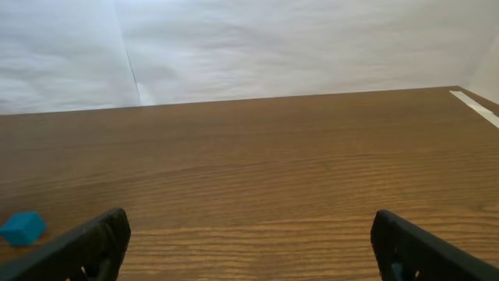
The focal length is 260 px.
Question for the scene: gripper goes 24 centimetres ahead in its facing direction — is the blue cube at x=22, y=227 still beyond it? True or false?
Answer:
False.
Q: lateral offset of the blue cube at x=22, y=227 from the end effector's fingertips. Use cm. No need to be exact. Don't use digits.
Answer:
Twenty-six centimetres to the left.
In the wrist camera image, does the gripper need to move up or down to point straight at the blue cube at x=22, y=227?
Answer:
Down.
